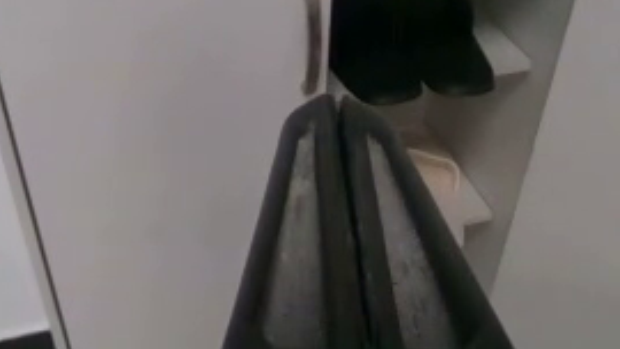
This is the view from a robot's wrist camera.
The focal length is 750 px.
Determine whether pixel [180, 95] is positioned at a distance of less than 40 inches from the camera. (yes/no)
yes
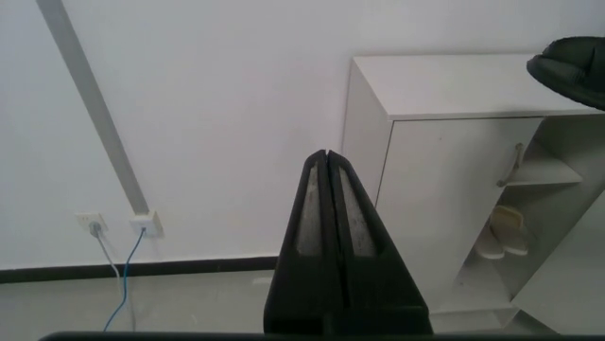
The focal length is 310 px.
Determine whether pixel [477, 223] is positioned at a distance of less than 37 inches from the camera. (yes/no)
yes
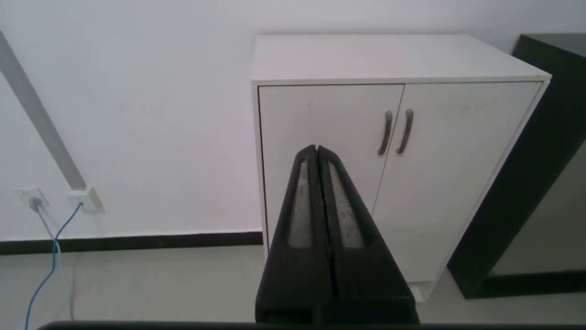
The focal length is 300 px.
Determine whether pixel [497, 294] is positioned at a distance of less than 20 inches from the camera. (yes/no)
no
